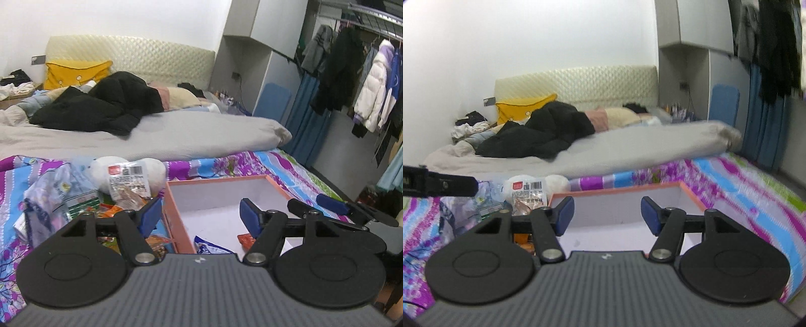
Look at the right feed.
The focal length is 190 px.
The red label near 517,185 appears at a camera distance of 0.50 metres.
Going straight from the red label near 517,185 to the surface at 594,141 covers 0.52 metres.
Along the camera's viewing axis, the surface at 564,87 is 1.82 metres out.
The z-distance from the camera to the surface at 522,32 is 1.60 metres.
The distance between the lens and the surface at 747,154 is 2.07 metres.
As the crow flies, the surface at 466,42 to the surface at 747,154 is 3.97 metres.
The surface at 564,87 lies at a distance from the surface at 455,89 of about 1.31 metres.
